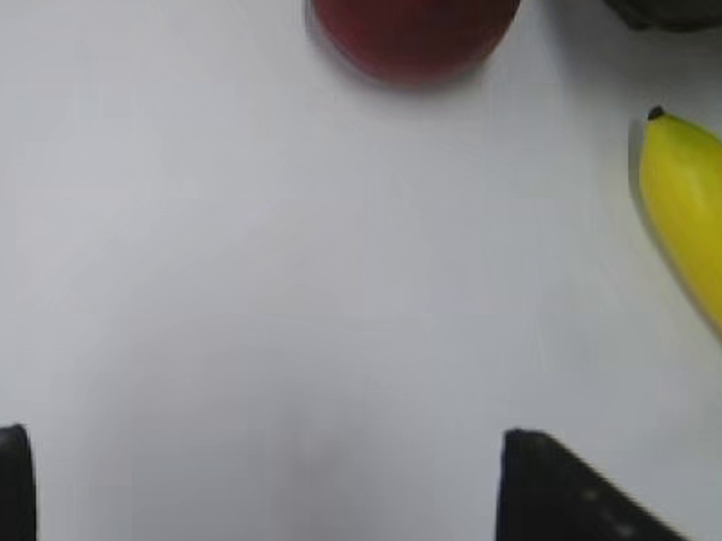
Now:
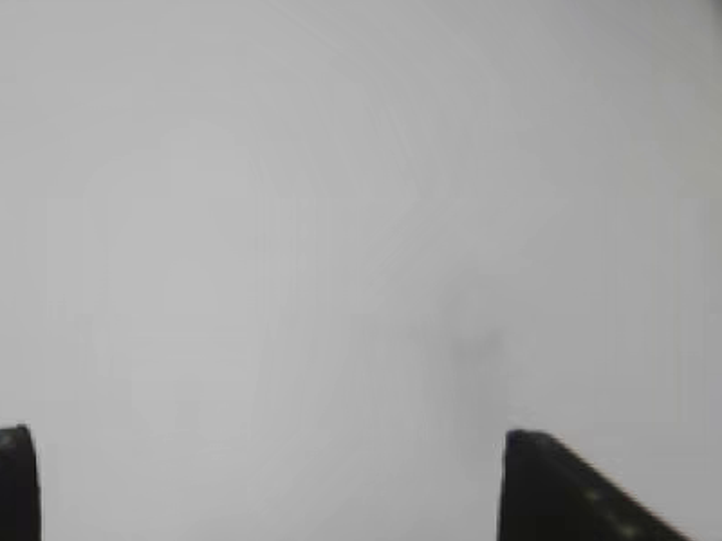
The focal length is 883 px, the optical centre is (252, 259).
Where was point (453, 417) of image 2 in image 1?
[302, 529]
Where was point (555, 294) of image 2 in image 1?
[404, 382]
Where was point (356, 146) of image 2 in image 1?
[189, 225]
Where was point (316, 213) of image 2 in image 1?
[149, 314]
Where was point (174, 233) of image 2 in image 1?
out of view
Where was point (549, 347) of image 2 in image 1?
[398, 442]
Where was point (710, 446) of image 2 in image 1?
hidden
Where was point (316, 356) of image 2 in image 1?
[159, 480]
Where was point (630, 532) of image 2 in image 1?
on the gripper
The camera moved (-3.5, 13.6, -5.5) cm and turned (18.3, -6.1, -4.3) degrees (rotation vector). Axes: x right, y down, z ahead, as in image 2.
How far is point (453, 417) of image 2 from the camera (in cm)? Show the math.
Same point in image 1: (302, 529)
Lens distortion: small
Corrected for the turn = (302, 529) rotated by (-18.3, 6.1, 4.3) degrees = (379, 898)
Parallax in y = 898 - 417 = 481 px
Pixels from centre = 898 - 259 = 639 px
Depth = (focal length · move down - pixels from centre · move ahead) / parallax = (883 · 13.6 - 639 · (-5.5)) / 481 = (12008.8 - (-3514.5)) / 481 = 15523.3 / 481 = 32.3 cm
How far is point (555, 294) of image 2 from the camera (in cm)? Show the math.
Same point in image 1: (404, 382)
Lens distortion: small
Corrected for the turn = (404, 382) rotated by (-18.3, 6.1, 4.3) degrees = (503, 719)
Parallax in y = 719 - 294 = 425 px
Pixels from centre = 719 - 259 = 460 px
Depth = (focal length · move down - pixels from centre · move ahead) / parallax = (883 · 13.6 - 460 · (-5.5)) / 425 = (12008.8 - (-2530)) / 425 = 14538.8 / 425 = 34.2 cm
